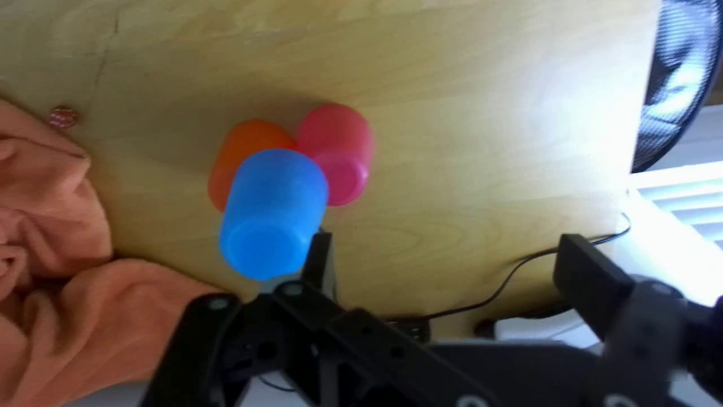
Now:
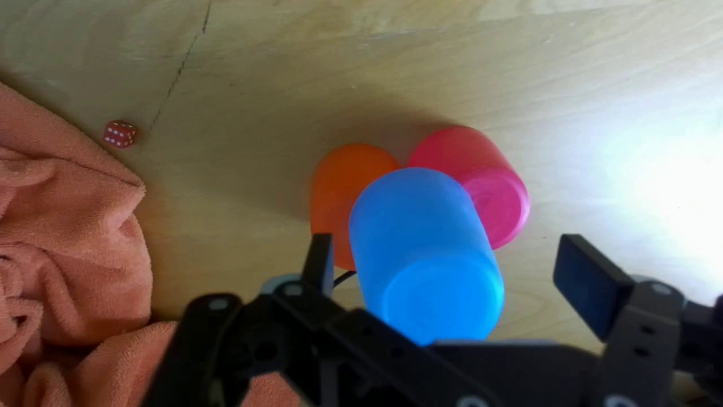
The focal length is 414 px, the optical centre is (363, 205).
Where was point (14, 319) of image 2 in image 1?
[5, 260]
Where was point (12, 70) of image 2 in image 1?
out of view
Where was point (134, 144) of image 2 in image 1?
[75, 124]
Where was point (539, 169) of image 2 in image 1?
[401, 136]
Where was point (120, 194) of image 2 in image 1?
[70, 165]
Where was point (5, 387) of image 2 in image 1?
[7, 308]
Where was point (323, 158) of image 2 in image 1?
[229, 131]
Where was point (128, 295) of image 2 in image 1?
[90, 240]
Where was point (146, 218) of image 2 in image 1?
[97, 181]
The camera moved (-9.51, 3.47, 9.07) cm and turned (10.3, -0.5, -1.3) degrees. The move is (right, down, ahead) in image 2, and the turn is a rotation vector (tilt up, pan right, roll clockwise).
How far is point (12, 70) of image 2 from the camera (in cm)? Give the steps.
Same point in image 1: out of view, so can't triangulate
Estimated depth ≈ 29.4 cm
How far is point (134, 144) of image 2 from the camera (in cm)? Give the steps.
Same point in image 1: (75, 124)
Lens distortion: small
Without the rotation = (75, 124) rotated by (-10.3, 0.5, 1.3) degrees = (87, 193)
Shift in y = 193 − 144 = 49 px
Pixels from centre = 193 − 205 = -12 px
Depth = (focal length × move down − pixels from centre × move ahead) / shift = (414 × 3.47 − (-12) × 9.07) / 49 = (1436.58 − (-108.84)) / 49 = 1545.42 / 49 = 31.5 cm
